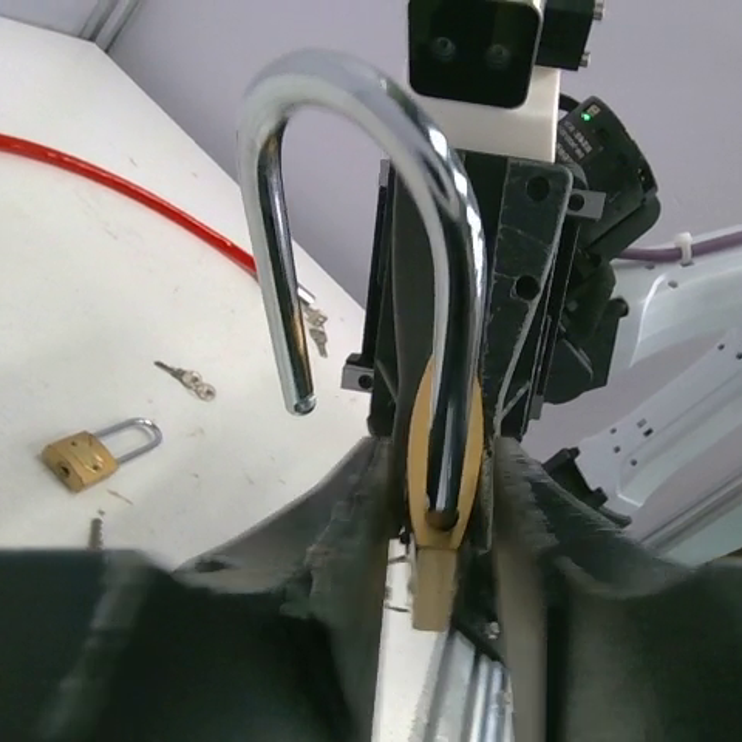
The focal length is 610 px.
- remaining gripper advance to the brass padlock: 0.093 meters
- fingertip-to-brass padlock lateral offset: 0.201 meters left
